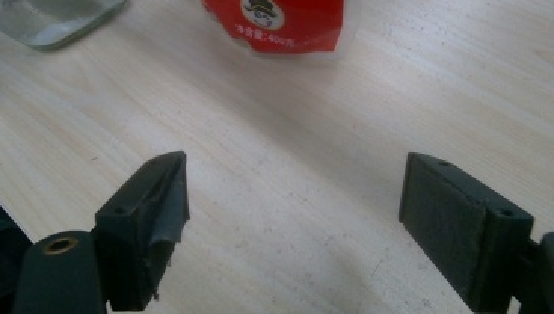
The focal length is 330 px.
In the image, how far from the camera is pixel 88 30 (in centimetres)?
19.2

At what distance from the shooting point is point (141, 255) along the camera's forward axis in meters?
0.066

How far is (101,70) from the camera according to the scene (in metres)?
0.177

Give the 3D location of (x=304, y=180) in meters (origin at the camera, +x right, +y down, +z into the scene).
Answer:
(0.012, 0.011, 0.151)

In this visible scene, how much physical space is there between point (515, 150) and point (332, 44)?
10.5 centimetres

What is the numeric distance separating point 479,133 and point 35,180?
0.703 feet

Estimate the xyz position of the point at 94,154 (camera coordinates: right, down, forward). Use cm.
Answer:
(-8.6, -0.1, 15.0)

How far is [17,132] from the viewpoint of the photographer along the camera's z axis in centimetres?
15.4

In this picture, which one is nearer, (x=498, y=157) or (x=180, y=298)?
(x=180, y=298)

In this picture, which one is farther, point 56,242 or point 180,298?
point 180,298

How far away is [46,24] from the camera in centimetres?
18.9

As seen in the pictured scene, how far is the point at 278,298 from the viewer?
4.91 inches

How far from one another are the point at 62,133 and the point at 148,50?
2.63 inches

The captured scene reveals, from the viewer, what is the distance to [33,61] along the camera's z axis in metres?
0.178

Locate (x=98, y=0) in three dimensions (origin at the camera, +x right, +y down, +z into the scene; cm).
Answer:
(-11.5, -10.1, 20.4)

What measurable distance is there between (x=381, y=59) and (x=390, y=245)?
0.361 feet

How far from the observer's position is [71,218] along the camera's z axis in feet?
0.440

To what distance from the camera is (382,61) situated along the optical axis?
0.193 meters

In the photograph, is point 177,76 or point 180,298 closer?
point 180,298

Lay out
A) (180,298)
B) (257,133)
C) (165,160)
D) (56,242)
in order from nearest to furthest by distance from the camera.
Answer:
(56,242)
(165,160)
(180,298)
(257,133)

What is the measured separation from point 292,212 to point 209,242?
37 millimetres

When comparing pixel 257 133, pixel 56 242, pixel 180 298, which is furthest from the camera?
pixel 257 133

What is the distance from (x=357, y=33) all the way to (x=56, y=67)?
0.177 meters
